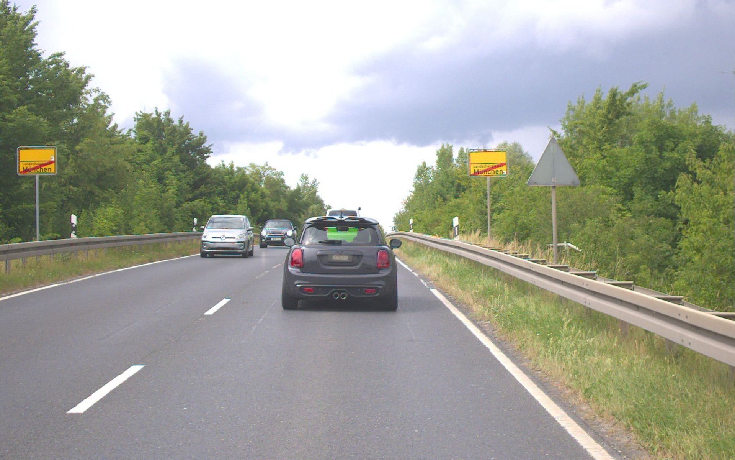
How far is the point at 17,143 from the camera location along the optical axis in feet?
125

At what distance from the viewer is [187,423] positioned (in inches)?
369

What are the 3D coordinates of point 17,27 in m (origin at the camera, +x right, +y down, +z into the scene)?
(-10.50, -5.92, 39.56)

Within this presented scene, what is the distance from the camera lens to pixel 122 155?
55.5m

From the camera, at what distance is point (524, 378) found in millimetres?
11968

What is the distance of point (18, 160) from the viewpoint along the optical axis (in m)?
38.7

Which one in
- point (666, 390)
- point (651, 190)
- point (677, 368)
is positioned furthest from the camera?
point (651, 190)

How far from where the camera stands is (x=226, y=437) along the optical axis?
29.3 feet

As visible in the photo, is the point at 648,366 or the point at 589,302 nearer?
the point at 648,366

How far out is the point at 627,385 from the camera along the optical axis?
34.1ft

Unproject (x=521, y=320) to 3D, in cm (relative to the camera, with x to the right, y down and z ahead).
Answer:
(191, 114, 1592)

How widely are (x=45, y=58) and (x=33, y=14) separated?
132 cm

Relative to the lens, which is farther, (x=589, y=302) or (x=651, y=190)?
(x=651, y=190)

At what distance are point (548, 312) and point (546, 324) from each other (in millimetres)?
1227

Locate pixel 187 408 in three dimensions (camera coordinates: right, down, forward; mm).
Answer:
(-1362, 1397, 10075)

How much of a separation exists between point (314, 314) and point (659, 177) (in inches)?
707

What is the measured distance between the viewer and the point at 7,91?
3748cm

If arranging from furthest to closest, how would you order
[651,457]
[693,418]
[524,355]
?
[524,355] > [693,418] > [651,457]

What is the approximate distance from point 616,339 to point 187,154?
66.5 meters

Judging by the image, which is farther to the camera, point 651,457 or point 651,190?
point 651,190

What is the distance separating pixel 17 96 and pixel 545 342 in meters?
26.8

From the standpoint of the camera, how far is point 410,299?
2214 cm

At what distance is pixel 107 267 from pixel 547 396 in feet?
70.7
